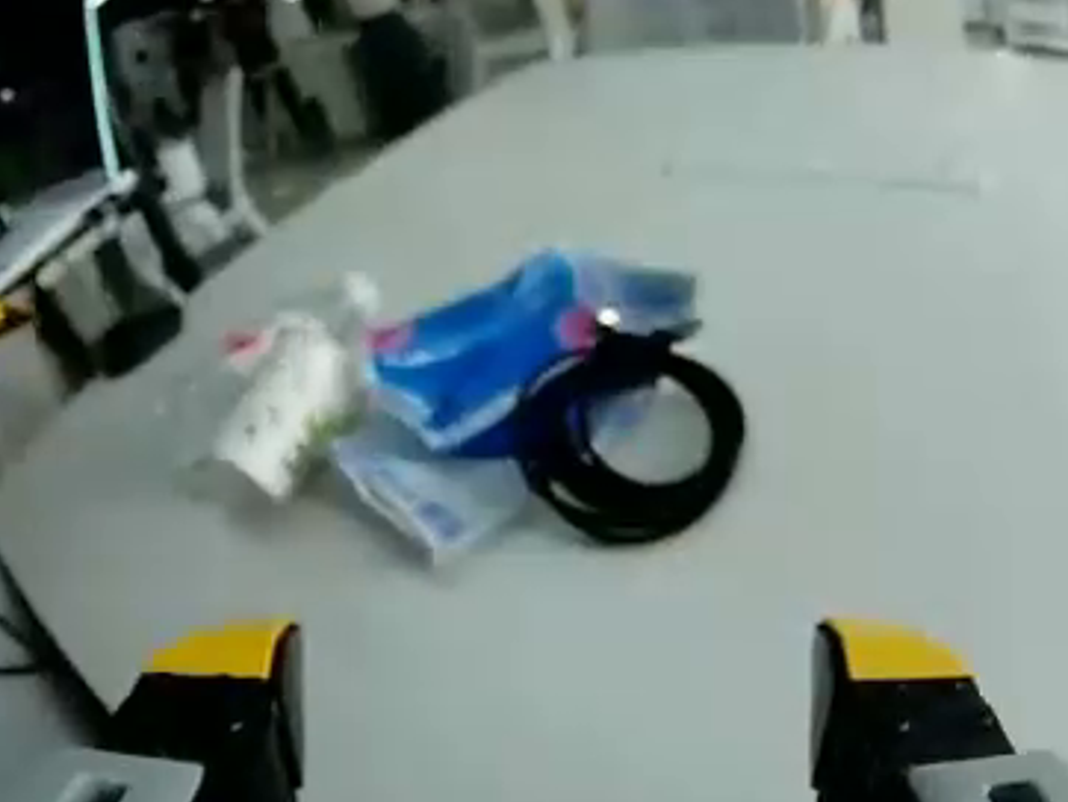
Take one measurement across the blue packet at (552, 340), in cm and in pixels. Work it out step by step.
Actual size ≈ 17.5 cm
Endpoints: (394, 418), (685, 275)
Size in the image = √((685 - 394)² + (418 - 275)²) = 324 px
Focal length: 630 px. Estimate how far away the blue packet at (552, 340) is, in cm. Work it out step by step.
Distance from the camera = focal length × actual size / size in the image = 630 × 17.5 / 324 = 34.0 cm
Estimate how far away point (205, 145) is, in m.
1.59
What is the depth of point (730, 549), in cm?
23.3
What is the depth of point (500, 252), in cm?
48.6
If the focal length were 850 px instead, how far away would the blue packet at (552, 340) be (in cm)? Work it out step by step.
Distance from the camera = focal length × actual size / size in the image = 850 × 17.5 / 324 = 45.9 cm
